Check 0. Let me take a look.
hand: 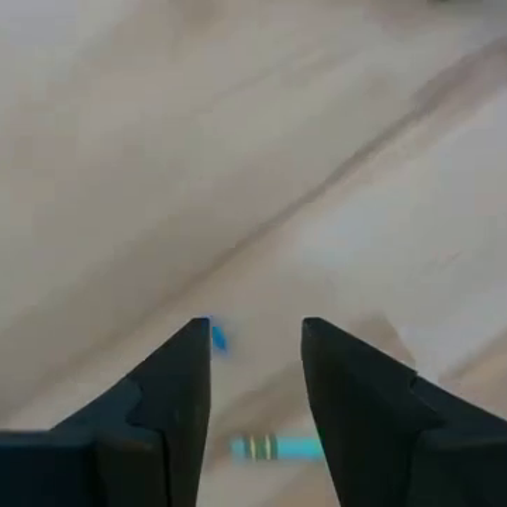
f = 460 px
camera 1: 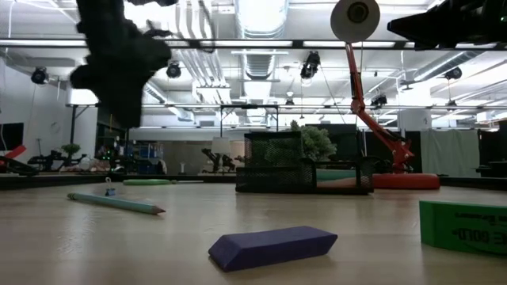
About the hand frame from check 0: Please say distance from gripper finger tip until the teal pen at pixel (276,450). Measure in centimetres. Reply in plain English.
12.8cm.

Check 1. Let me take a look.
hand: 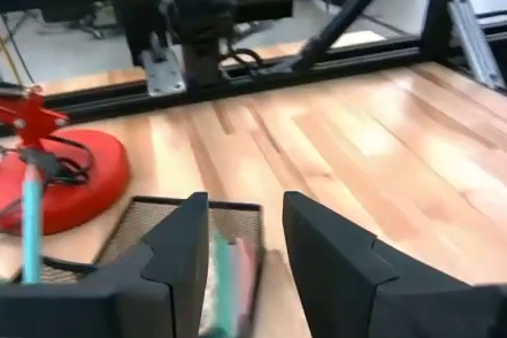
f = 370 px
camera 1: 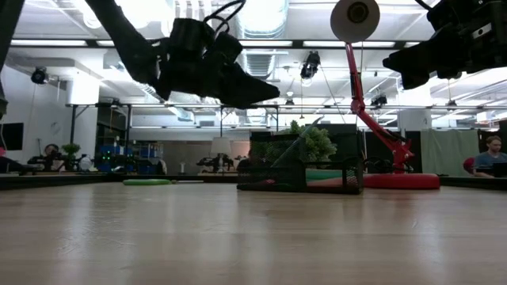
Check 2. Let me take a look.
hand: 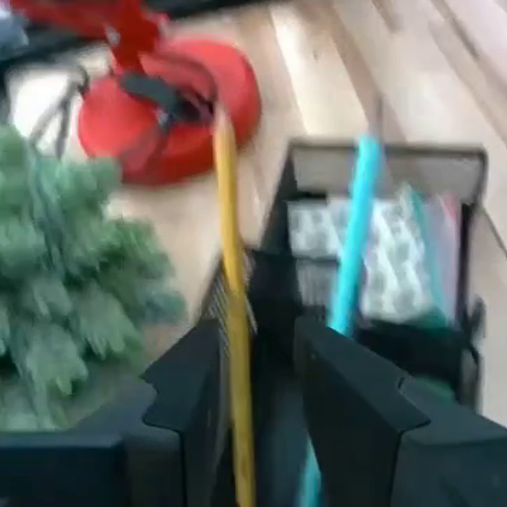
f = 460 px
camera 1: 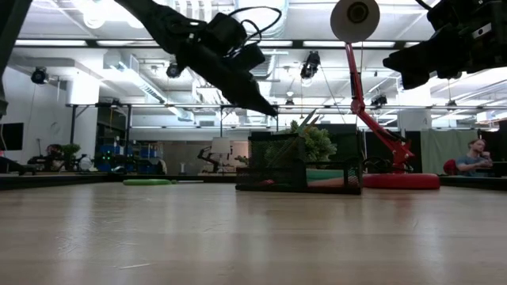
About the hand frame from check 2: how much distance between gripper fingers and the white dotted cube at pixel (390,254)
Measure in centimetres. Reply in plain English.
The white dotted cube at pixel (390,254) is 15.2cm away.

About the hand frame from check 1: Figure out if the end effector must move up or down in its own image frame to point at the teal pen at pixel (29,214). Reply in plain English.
The gripper should go down.

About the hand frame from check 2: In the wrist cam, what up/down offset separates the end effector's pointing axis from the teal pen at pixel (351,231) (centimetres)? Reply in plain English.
Nudge it 1.3cm up.

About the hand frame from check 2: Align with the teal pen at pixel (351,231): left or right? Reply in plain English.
Going by the photo, right.

